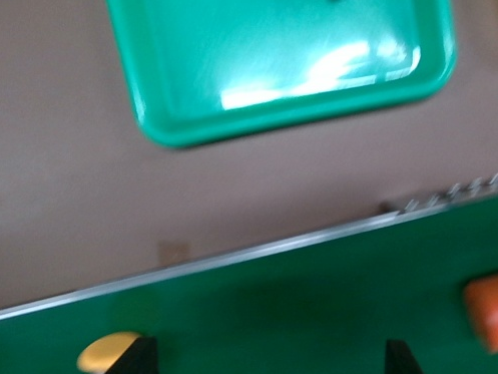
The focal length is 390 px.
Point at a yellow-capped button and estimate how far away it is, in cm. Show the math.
Location: (96, 358)
Endpoints: (84, 371), (123, 332)
Size in the image = sqrt((123 - 84)^2 + (371 - 332)^2) = 55 px
Real size ≈ 3.9 cm
Distance from the camera = focal length * real size / size in the image = 390 * 3.9 / 55 = 27.7 cm
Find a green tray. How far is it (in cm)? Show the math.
Location: (234, 51)
Endpoints: (121, 57), (454, 57)
Size in the image = 454 - 121 = 333 px
Real size ≈ 25.6 cm
Distance from the camera = focal length * real size / size in the image = 390 * 25.6 / 333 = 30.0 cm
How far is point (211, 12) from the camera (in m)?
0.31
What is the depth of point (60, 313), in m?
0.28
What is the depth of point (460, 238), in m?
0.26
